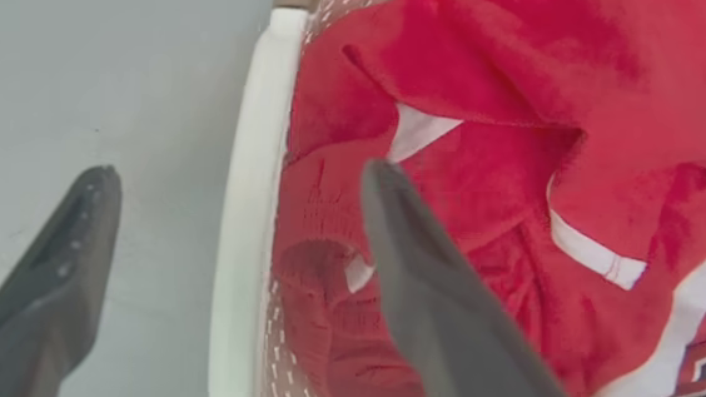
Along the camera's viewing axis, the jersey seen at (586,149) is 9.7 inches out.
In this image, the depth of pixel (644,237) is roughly 10.6 inches.
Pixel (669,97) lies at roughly 9.5 inches from the camera.
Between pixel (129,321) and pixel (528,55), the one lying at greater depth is pixel (129,321).
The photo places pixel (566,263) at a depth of 10.8 inches.
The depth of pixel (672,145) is 9.7 inches.
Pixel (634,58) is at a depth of 9.7 inches.
